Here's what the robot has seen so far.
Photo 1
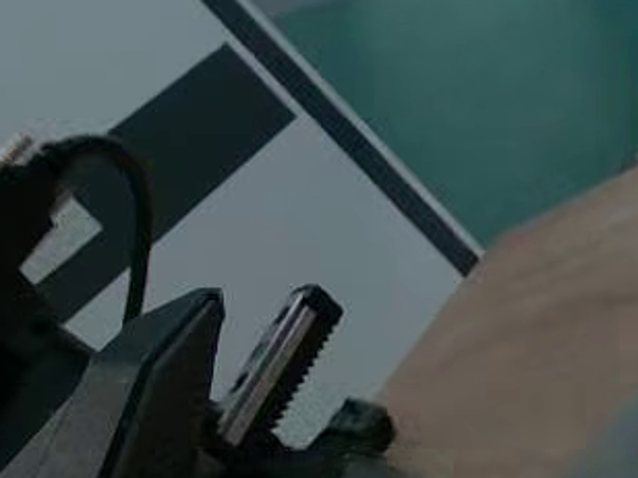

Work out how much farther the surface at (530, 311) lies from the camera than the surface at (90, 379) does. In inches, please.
about 23.2 inches

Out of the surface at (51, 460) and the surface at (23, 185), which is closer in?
the surface at (51, 460)

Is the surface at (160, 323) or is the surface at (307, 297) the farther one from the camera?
the surface at (307, 297)

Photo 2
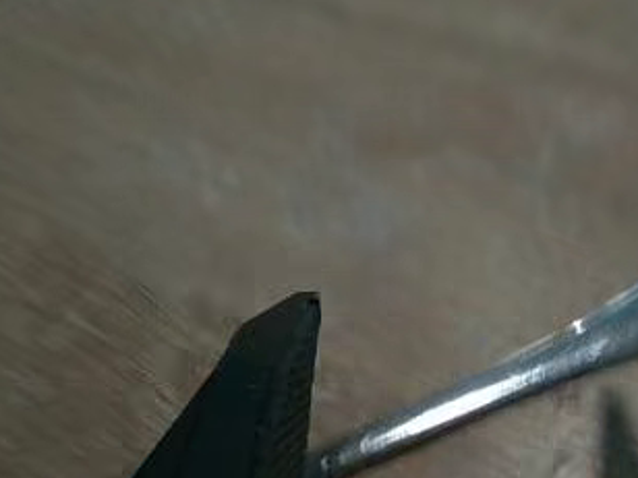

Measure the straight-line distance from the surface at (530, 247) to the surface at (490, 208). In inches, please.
about 0.4 inches

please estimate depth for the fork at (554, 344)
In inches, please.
about 4.9 inches

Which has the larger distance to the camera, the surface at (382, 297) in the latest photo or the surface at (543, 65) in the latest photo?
the surface at (543, 65) in the latest photo

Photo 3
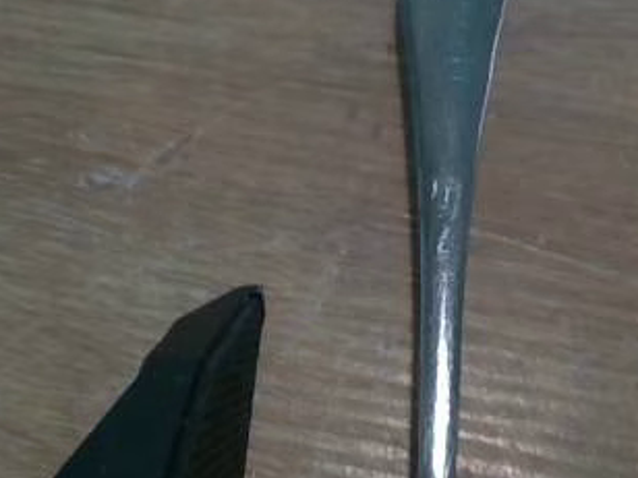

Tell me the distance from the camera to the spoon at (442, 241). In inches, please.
about 4.3 inches

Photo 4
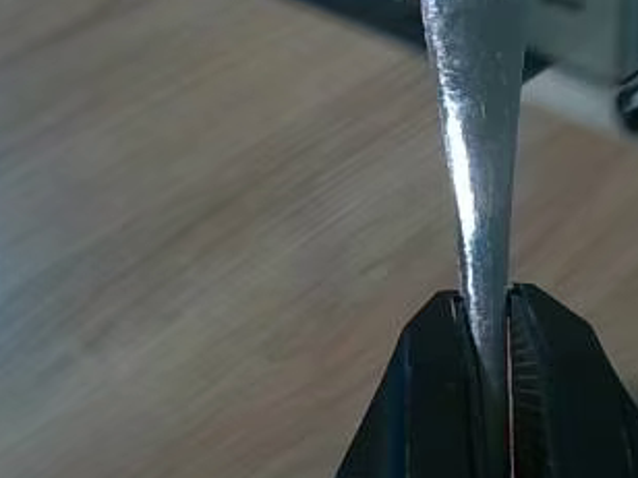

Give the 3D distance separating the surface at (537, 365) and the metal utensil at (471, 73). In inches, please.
about 1.7 inches

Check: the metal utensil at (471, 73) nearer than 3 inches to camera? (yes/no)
no

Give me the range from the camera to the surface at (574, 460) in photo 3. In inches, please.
about 4.0 inches

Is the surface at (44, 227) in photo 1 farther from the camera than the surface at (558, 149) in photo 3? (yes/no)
yes

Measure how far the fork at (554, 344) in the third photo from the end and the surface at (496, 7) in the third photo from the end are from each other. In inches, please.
about 2.9 inches

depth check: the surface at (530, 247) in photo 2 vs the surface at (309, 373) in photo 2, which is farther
the surface at (530, 247) in photo 2

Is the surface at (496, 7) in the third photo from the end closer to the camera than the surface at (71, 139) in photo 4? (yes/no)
yes

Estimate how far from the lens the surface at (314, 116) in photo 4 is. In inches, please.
about 12.4 inches

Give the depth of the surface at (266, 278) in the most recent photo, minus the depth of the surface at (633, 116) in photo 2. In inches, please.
4.1 inches

